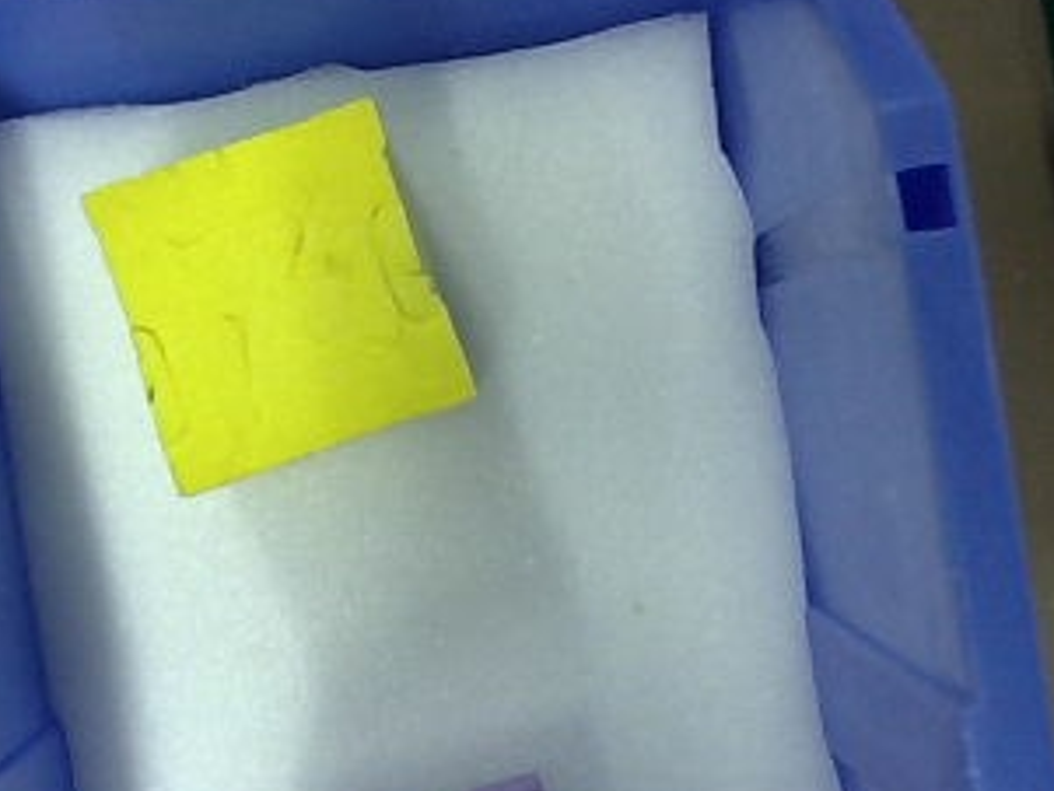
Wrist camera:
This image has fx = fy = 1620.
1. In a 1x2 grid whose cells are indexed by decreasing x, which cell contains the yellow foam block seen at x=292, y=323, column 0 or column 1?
column 1
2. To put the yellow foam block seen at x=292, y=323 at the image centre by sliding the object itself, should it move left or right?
right
